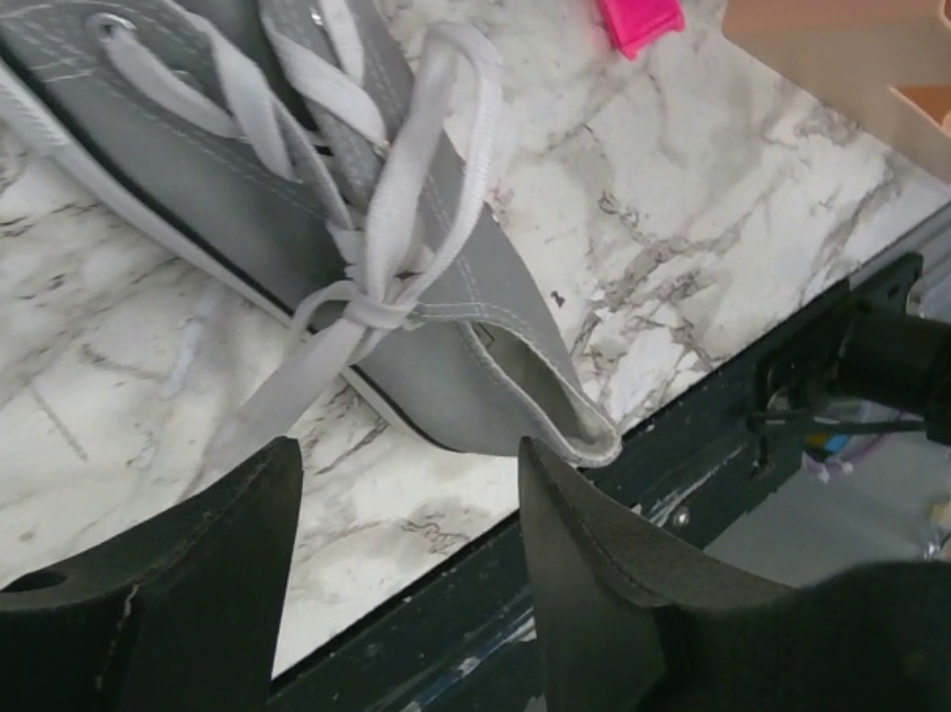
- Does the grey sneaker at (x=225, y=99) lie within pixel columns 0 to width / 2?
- Yes.
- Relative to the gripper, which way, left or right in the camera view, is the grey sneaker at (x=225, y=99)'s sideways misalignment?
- Left.
